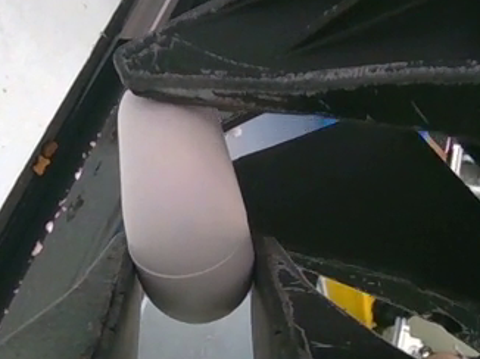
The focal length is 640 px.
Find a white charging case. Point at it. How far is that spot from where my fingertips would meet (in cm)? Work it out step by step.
Where the fingertips would meet: pixel (200, 243), depth: about 14.9 cm
White charging case: pixel (178, 196), depth: about 12.0 cm
Ahead = object depth - fingertip depth = 12.0 - 14.9 = -2.9 cm
Right of the fingertips: about -0.4 cm
Down from the fingertips: about -1.2 cm
Straight-line distance = sqrt(ahead^2 + right^2 + down^2) = sqrt((-2.9)^2 + (-0.4)^2 + (-1.2)^2) = 3.2 cm
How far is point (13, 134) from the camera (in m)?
0.29
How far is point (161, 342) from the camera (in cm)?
46.0
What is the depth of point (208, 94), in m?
0.13
